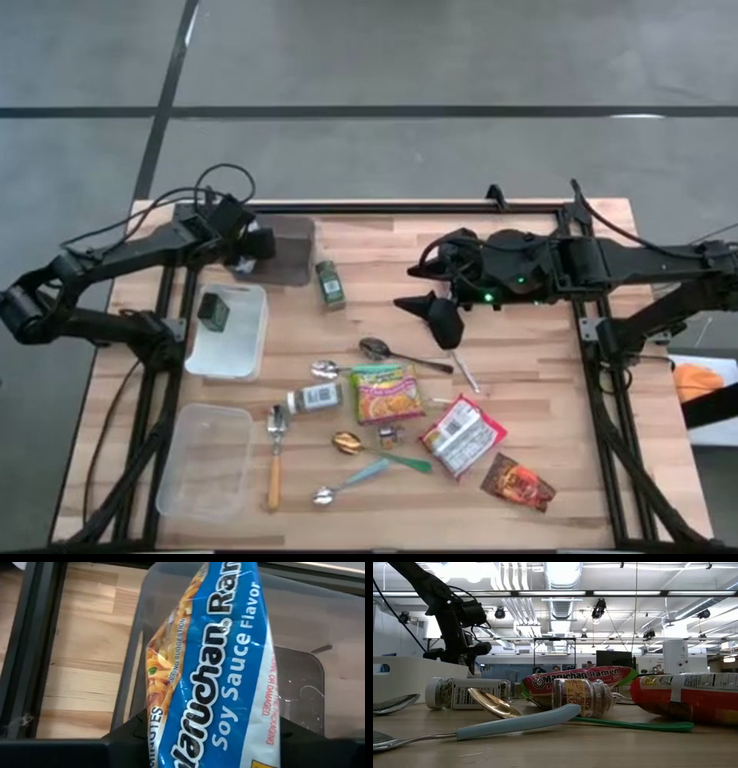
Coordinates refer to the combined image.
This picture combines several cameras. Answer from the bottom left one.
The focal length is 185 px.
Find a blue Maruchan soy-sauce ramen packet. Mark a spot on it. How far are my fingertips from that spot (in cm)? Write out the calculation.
Where the fingertips would meet: pixel (201, 699), depth ≈ 11.0 cm
Blue Maruchan soy-sauce ramen packet: pixel (217, 665), depth ≈ 5.9 cm
Forward = object depth - fingertip depth = 5.9 - 11.0 = -5.1 cm
Right of the fingertips ≈ 0.0 cm
Down from the fingertips ≈ -2.0 cm
Total distance = √(forward² + right² + down²) = √((-5.1)² + 0.0² + (-2.0)²) = 5.5 cm
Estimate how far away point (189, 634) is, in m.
0.067
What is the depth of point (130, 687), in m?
0.162
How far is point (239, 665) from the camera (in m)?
0.057
